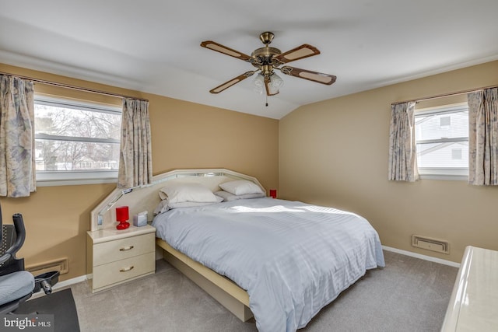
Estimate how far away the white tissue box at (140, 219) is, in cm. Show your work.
Opposite edges: (141, 212), (141, 226)
Physical span ~ 18.7 cm
Apparent span = 226 - 212 = 14 px
Focal length ~ 240 px
Depth = focal length * physical span / apparent span = 240 * 18.7 / 14 = 320.6 cm
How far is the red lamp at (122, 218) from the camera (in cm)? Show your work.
Opposite edges: (121, 206), (123, 229)
Physical span ~ 28.6 cm
Apparent span = sqrt((123 - 121)**2 + (229 - 206)**2) = 23 px
Depth = focal length * physical span / apparent span = 240 * 28.6 / 23 = 298.4 cm
